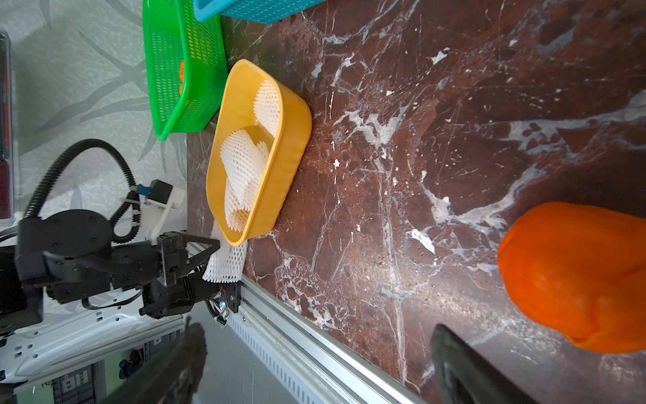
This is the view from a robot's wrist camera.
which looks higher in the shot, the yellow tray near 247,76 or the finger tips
The yellow tray near 247,76
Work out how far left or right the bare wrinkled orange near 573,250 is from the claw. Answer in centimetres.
Right: 12.9 cm
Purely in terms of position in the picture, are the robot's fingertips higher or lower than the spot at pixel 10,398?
Higher
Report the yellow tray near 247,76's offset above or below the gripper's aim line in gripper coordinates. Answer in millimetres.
Up: 94 mm
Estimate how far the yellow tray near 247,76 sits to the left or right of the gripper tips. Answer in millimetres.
Left: 102 mm
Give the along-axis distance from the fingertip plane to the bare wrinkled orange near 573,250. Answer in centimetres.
3.1 cm
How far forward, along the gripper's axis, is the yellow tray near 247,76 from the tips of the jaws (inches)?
12.2 in
